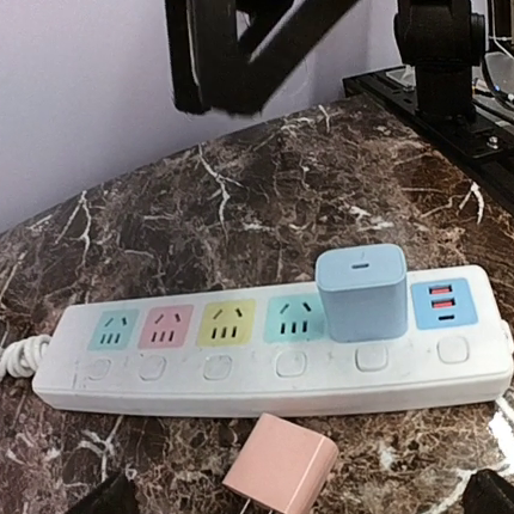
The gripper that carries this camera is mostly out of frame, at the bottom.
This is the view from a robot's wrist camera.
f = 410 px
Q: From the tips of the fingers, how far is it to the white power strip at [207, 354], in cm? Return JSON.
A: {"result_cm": 14.6}
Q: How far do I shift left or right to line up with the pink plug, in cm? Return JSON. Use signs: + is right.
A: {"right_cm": -1.0}
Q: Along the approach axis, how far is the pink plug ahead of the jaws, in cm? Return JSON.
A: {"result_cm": 6.3}
